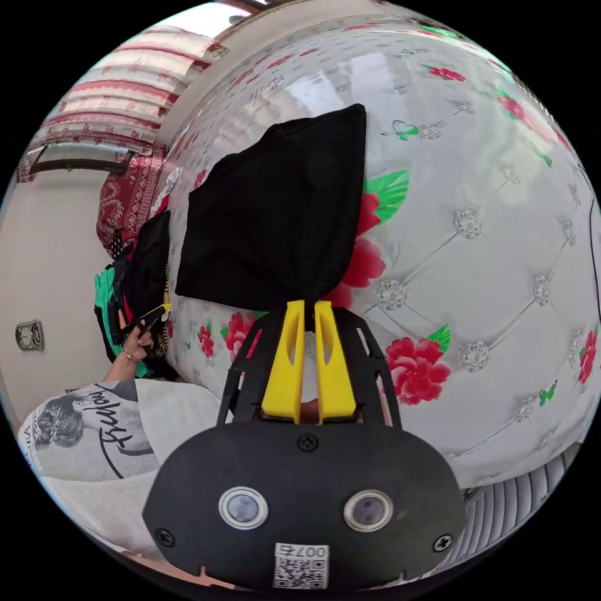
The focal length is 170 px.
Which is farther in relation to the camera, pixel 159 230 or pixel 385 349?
pixel 159 230

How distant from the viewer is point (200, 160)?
1.959 feet

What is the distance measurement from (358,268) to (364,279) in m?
0.018

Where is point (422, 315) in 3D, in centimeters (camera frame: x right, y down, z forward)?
(15.3, 1.2, 18.9)

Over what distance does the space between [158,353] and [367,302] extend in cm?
106.9

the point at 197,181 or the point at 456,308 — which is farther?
the point at 197,181

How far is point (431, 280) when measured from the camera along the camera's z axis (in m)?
0.182

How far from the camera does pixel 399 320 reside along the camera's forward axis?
20.7 centimetres

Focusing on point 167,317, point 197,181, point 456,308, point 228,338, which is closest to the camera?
point 456,308

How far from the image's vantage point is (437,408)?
17.0 cm

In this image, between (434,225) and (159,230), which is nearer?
(434,225)

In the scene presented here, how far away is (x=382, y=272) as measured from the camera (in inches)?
8.55

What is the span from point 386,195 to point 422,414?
12.32 inches

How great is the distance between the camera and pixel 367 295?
0.756 ft

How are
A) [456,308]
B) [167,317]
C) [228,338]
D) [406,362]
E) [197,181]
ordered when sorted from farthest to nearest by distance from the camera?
[167,317] → [197,181] → [228,338] → [406,362] → [456,308]

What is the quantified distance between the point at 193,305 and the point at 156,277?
35.4 cm

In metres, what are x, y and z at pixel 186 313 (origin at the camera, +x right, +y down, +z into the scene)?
(-0.429, 0.029, 0.575)

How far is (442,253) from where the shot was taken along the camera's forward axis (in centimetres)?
17.1

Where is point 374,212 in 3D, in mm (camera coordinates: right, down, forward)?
(105, -133, 218)

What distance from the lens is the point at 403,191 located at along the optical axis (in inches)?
7.52

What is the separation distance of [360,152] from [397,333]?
28.4 centimetres

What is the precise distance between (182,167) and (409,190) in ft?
4.443

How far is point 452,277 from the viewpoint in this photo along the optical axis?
0.165 metres
